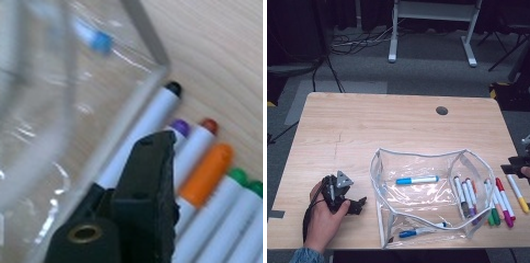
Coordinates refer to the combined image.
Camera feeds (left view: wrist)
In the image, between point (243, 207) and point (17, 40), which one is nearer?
point (17, 40)

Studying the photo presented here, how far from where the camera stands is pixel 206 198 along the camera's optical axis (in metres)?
0.263

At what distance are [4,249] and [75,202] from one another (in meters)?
0.057

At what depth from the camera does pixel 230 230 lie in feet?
0.830

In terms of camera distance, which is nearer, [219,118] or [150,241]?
[150,241]

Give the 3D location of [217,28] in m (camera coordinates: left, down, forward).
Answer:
(-0.066, -0.079, 0.306)

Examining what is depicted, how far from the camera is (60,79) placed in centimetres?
31.4

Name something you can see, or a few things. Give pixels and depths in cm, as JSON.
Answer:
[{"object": "markers", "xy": [219, 228], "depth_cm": 25.6}]

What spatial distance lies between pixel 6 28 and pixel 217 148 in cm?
19.3

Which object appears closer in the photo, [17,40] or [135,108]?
[17,40]

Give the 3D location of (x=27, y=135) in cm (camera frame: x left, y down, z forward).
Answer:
(7.2, 0.3, 30.6)

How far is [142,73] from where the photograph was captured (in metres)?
0.304

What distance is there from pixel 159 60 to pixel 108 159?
0.262ft

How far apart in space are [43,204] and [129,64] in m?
0.117

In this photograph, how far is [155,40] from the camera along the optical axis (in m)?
0.268

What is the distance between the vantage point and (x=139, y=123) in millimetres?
284

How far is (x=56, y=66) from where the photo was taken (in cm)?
31.8

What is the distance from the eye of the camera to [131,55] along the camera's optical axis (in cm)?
31.0
